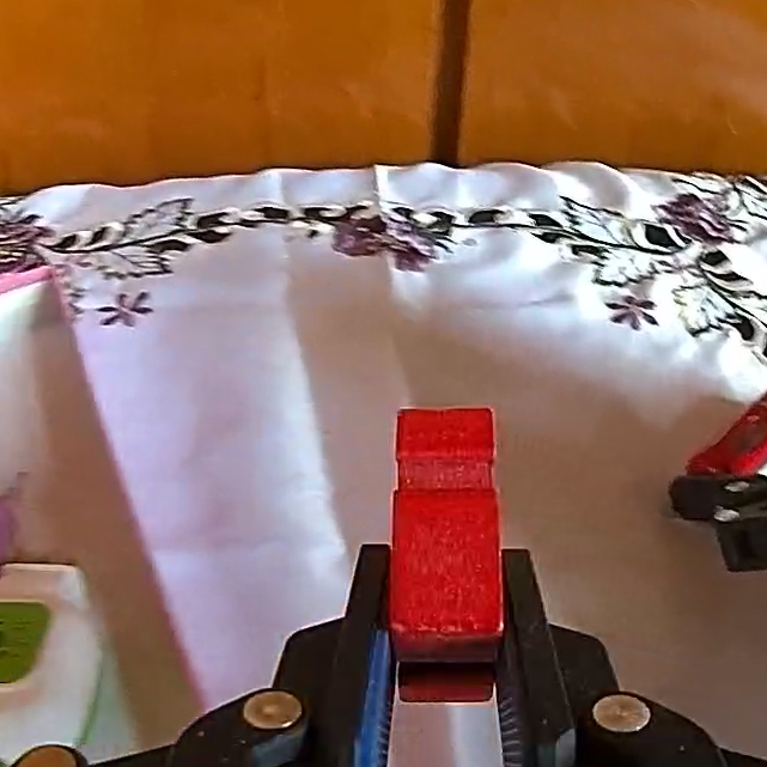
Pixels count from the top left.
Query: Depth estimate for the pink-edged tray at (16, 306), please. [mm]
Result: 310 millimetres
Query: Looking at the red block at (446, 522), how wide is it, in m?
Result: 0.015 metres
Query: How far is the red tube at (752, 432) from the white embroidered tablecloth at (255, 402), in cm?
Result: 20.9 centimetres
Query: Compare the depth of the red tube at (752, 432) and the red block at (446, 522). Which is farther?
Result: The red tube
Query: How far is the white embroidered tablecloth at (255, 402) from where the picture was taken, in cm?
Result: 30.2 centimetres
